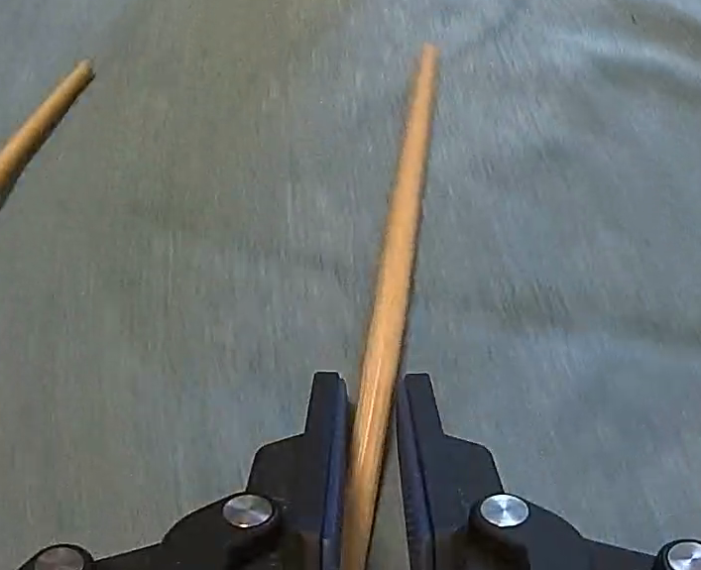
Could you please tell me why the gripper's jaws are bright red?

The gripper's jaws are actually black, not bright red.

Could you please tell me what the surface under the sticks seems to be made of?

Fabric

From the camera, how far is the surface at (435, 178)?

about 6.1 inches

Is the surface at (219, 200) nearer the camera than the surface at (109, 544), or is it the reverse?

the surface at (109, 544)

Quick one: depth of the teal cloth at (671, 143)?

about 6.2 inches

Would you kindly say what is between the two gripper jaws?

A tapered tan stick

